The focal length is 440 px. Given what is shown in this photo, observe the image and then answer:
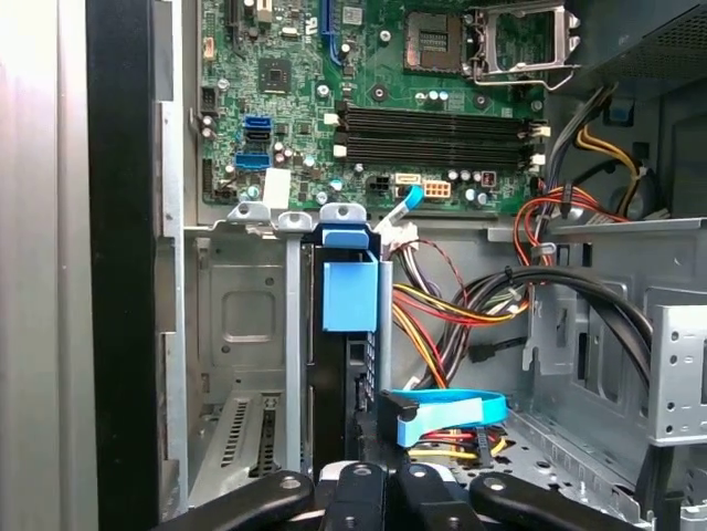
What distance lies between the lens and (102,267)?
0.136 m

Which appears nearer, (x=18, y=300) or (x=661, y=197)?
(x=18, y=300)

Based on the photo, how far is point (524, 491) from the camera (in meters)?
0.103

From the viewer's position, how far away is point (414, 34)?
30.6 cm

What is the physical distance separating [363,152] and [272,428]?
0.186 m

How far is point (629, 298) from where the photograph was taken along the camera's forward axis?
24.3 cm

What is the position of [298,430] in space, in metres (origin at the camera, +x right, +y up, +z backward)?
(-0.021, -0.062, -0.169)

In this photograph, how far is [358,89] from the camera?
0.302m

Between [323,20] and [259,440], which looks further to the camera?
[323,20]

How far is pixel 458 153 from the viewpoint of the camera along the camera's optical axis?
310 mm

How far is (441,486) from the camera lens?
0.106 metres

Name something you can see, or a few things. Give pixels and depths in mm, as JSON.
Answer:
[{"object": "motherboard", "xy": [365, 100], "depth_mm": 303}, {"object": "disk", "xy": [350, 292], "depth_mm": 165}]

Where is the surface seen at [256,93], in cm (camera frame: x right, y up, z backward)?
(-6.5, 11.9, -29.2)

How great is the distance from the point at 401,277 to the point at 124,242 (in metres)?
0.209

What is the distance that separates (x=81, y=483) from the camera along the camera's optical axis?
30.6cm

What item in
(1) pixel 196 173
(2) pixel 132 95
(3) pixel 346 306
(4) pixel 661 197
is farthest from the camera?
(4) pixel 661 197

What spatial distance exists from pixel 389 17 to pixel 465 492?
0.304 m

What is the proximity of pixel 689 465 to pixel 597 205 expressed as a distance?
0.521 feet
